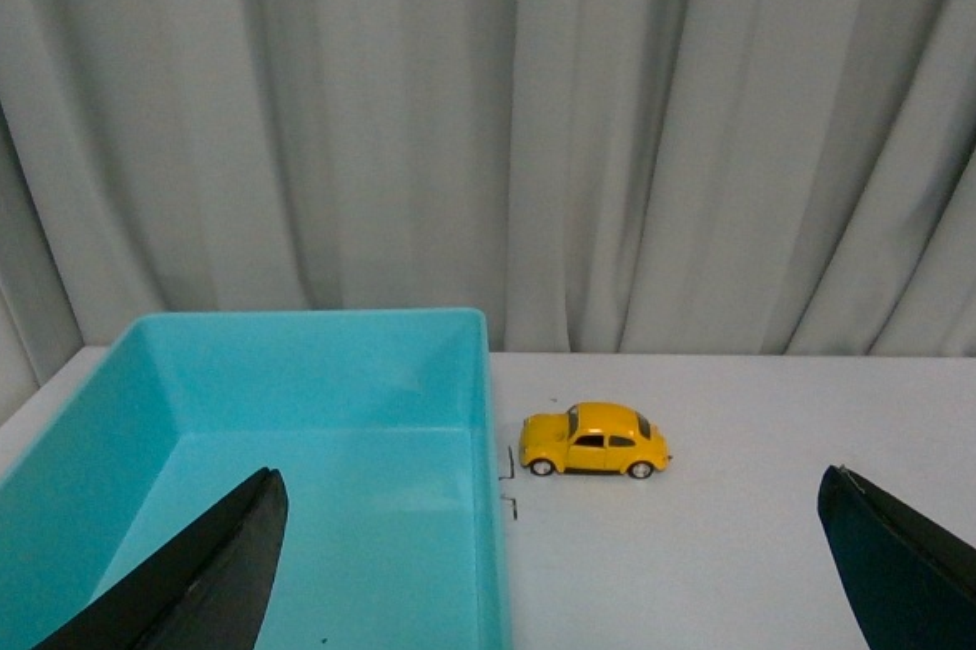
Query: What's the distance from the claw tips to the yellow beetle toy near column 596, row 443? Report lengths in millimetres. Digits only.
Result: 361
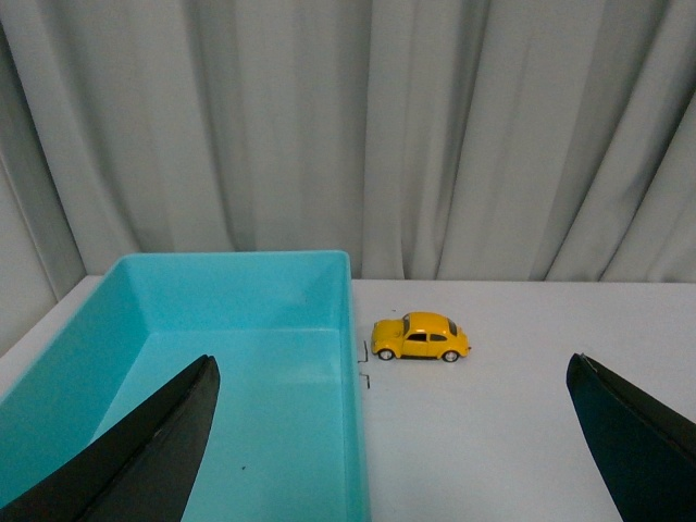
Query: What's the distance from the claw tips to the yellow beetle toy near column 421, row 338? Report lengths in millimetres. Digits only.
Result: 361
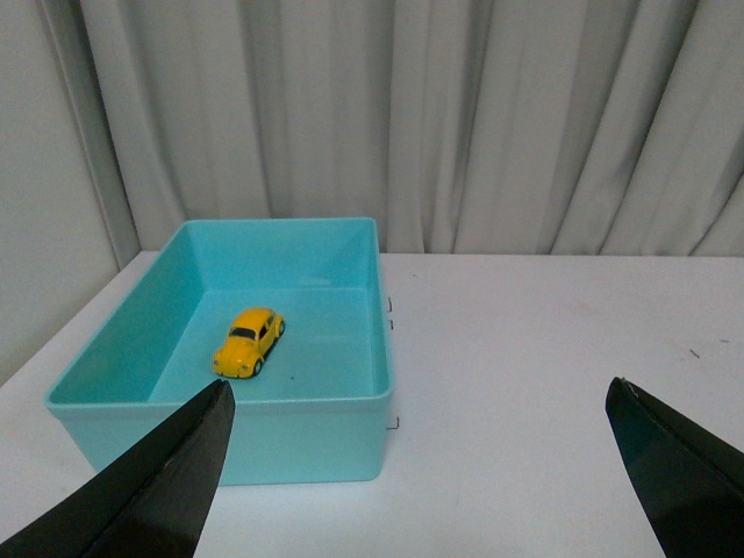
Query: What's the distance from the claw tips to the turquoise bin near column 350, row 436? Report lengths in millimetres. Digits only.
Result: 248
